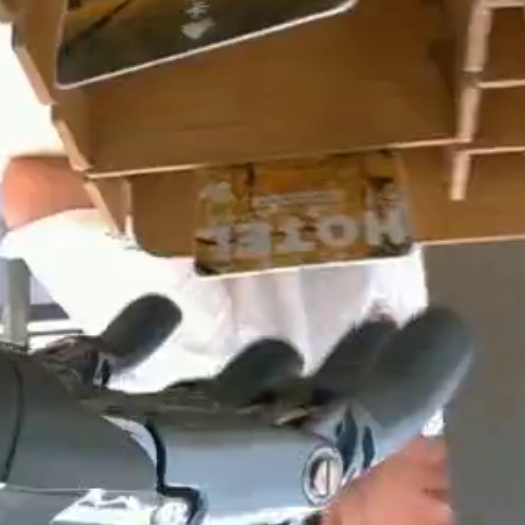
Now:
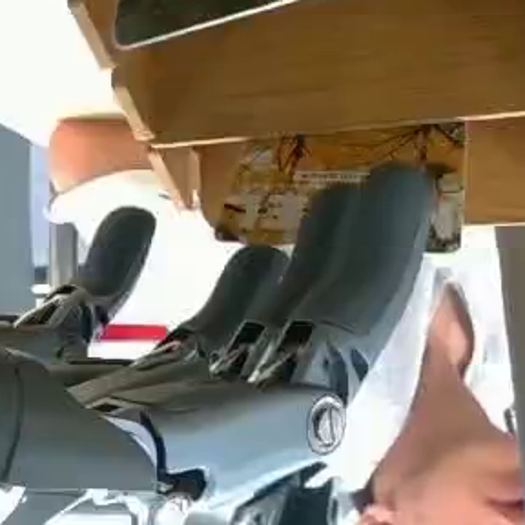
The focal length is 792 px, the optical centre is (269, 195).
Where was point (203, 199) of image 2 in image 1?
[143, 225]
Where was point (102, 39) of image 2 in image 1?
[43, 78]
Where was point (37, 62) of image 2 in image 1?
out of view
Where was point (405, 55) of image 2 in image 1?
[319, 94]
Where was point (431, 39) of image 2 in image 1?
[341, 80]
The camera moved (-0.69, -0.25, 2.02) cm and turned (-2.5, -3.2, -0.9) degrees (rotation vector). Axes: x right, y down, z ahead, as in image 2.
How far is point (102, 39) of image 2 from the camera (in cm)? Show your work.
Same point in image 1: (43, 78)
Lens distortion: small
Corrected for the turn = (43, 78) rotated by (2.5, 3.2, 0.9) degrees = (91, 41)
Shift in x = 91 − 102 = -11 px
Pixels from centre = 91 − 269 = -178 px
Depth = (focal length × move right − pixels from centre × move ahead) / shift = (792 × (-0.69) − (-178) × 2.02) / (-11) = (-546.48 − (-359.56)) / (-11) = -186.92 / (-11) = 17.0 cm
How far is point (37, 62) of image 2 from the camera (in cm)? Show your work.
Same point in image 1: out of view, so can't triangulate
Depth by eye ≈ 47.4 cm
